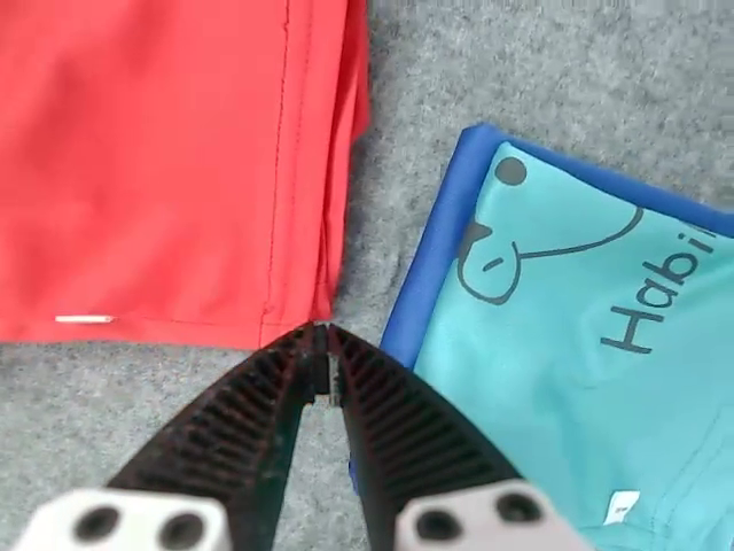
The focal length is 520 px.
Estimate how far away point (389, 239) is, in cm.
21.2
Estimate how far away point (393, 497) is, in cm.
8.2
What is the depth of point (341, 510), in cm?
24.7
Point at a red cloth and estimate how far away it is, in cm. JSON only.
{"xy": [179, 132], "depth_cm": 17.9}
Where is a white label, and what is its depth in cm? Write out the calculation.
Position in the image: (623, 502)
Endpoints: (616, 523), (627, 490)
Apparent span = √((627 - 616)² + (523 - 490)²) = 35 px
Actual span ≈ 1.5 cm
Distance = focal length · actual span / apparent span = 520 · 1.5 / 35 = 22.3 cm
